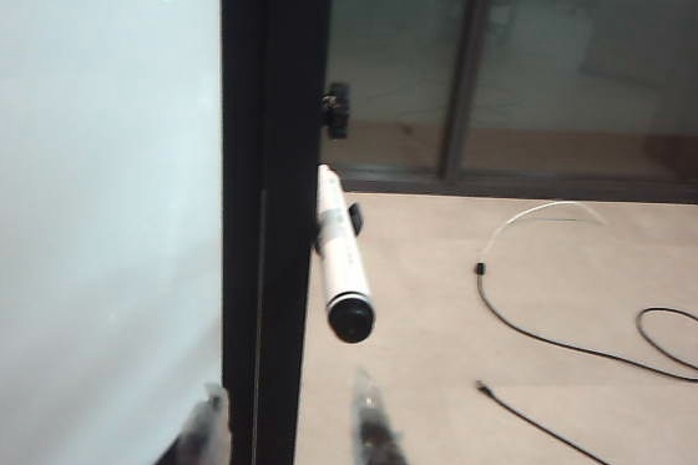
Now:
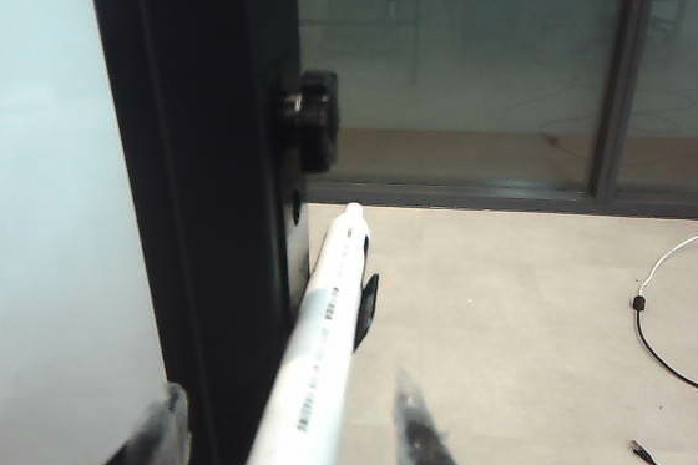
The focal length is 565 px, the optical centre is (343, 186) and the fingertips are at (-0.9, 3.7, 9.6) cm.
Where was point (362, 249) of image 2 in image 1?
[340, 191]
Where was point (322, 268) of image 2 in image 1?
[325, 198]
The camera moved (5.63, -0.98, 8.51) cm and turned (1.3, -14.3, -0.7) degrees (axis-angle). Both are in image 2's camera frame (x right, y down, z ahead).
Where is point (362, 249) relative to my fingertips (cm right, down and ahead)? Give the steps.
Same point in image 1: (340, 191)
Lens distortion: small
Corrected for the turn = (340, 191) rotated by (-1.3, 14.3, 0.7) degrees = (484, 205)
Disparity in x = 484 − 362 = 122 px
Pixels from centre = 484 − 343 = 141 px
Depth = (focal length × move right − pixels from centre × move ahead) / disparity = (565 × 5.63 − 141 × 8.51) / 122 = (3180.95 − 1199.91) / 122 = 1981.04 / 122 = 16.2 cm
Right of the camera = (x − centre x) × depth / focal length = (362 − 343) × 16.2 / 565 = 0.5 cm
Down from the camera = (y − centre y) × depth / focal length = (249 − 186) × 16.2 / 565 = 1.8 cm
Offset = (right, down, depth) − fingertips = (0.5, 1.8, 16.2) − (-0.9, 3.7, 9.6) = (1.4, -1.9, 6.6) cm
Between the fingers? no
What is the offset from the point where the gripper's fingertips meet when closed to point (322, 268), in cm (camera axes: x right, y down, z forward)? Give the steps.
Same point in image 1: (325, 198)
Lens distortion: small
Corrected for the turn = (325, 198) rotated by (-1.3, 14.3, 0.7) degrees = (468, 212)
Disparity in x = 468 − 322 = 146 px
Pixels from centre = 468 − 343 = 125 px
Depth = (focal length × move right − pixels from centre × move ahead) / disparity = (565 × 5.63 − 125 × 8.51) / 146 = (3180.95 − 1063.75) / 146 = 2117.2 / 146 = 14.5 cm
Right of the camera = (x − centre x) × depth / focal length = (322 − 343) × 14.5 / 565 = -0.5 cm
Down from the camera = (y − centre y) × depth / focal length = (268 − 186) × 14.5 / 565 = 2.1 cm
Offset = (right, down, depth) − fingertips = (-0.5, 2.1, 14.5) − (-0.9, 3.7, 9.6) = (0.4, -1.6, 4.9) cm
Between the fingers? no
